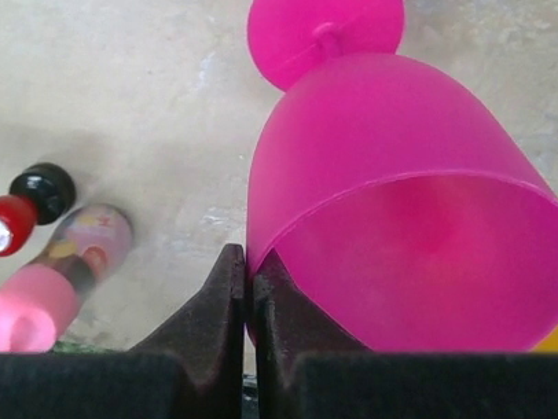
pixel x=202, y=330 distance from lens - 90 millimetres.
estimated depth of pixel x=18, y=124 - 361 millimetres.
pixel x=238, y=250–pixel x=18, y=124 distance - 285 millimetres.
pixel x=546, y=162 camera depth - 345 millimetres.
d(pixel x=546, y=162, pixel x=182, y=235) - 245 millimetres.
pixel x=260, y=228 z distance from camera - 124 millimetres.
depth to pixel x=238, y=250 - 143 millimetres.
